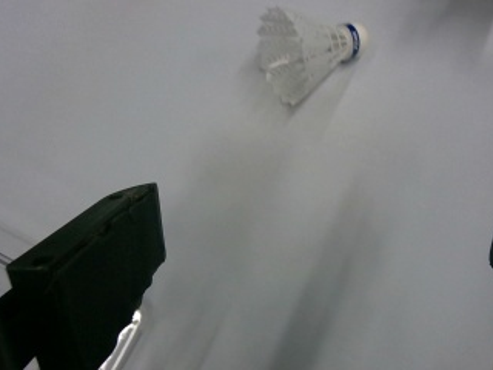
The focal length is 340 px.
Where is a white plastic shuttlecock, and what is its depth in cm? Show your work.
Pixel: (305, 47)
Edge pixels: (299, 101), (315, 22)
Size in pixels = sqrt((315 - 299)^2 + (101 - 22)^2) = 81 px
True size: about 5.3 cm
Distance = focal length * true size / size in pixels = 340 * 5.3 / 81 = 22.2 cm
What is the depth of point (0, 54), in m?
0.271
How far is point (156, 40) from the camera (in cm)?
27.6
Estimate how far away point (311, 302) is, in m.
0.199
